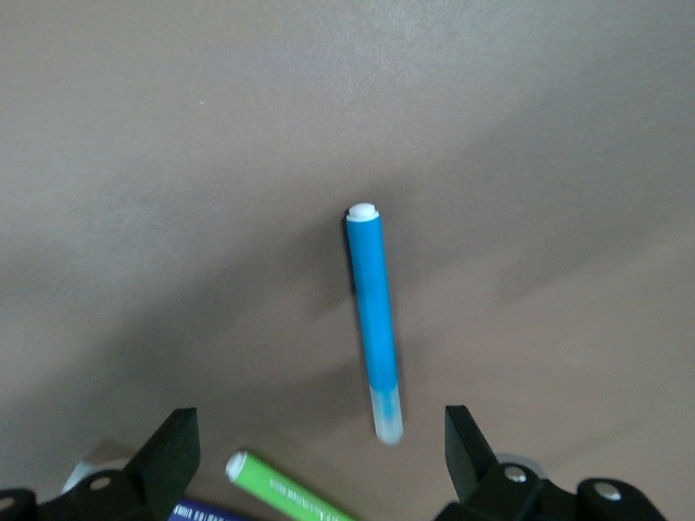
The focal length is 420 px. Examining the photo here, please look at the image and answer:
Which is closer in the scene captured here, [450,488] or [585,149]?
[585,149]

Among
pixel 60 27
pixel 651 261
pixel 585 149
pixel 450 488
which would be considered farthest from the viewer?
pixel 450 488

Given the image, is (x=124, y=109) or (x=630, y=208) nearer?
(x=124, y=109)

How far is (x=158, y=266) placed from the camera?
0.206 metres

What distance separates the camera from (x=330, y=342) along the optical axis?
0.224m

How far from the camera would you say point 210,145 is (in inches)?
7.41

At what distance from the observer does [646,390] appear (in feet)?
0.799

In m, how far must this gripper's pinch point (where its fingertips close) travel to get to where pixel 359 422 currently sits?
0.086

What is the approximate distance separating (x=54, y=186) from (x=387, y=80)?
158mm

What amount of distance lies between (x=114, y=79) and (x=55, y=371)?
0.154 m

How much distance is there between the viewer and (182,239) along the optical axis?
20.2 cm

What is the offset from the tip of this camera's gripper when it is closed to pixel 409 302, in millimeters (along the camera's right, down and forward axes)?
(42, -39, 54)

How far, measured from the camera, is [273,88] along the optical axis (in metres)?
0.182

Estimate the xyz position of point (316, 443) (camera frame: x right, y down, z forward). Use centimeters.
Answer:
(-2.0, 10.6, 24.5)

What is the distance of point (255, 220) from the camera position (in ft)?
0.658

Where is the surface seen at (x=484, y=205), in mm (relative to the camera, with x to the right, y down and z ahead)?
(65, -27, 203)

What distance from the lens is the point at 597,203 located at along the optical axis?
205 millimetres

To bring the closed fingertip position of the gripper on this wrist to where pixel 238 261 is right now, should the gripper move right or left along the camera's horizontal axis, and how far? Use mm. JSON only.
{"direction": "left", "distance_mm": 44}

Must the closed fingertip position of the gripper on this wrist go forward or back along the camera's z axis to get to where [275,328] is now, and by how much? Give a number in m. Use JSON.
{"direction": "forward", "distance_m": 0.056}

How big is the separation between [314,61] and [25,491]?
0.173 metres

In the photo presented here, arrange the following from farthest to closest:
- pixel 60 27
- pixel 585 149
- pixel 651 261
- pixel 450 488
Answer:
1. pixel 450 488
2. pixel 651 261
3. pixel 585 149
4. pixel 60 27

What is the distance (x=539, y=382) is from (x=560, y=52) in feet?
0.560

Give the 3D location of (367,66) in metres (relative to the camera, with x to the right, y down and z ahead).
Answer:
(0.008, -0.084, 0.180)

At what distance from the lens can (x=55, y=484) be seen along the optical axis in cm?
24.6

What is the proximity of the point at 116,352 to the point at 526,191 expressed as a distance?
8.81 inches

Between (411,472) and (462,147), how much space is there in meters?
0.193

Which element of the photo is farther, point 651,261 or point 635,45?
point 651,261
